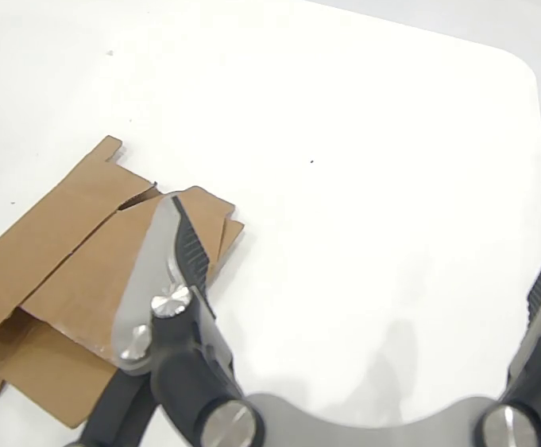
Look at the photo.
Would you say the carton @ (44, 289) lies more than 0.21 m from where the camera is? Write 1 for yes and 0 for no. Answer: 1
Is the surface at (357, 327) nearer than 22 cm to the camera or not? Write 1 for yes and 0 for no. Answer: 0
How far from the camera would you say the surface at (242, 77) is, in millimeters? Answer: 411 mm
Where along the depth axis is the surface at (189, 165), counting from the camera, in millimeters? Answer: 355 mm
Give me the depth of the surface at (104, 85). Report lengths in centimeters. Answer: 40.9 cm
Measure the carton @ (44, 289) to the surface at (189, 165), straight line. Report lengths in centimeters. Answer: 14.0 cm
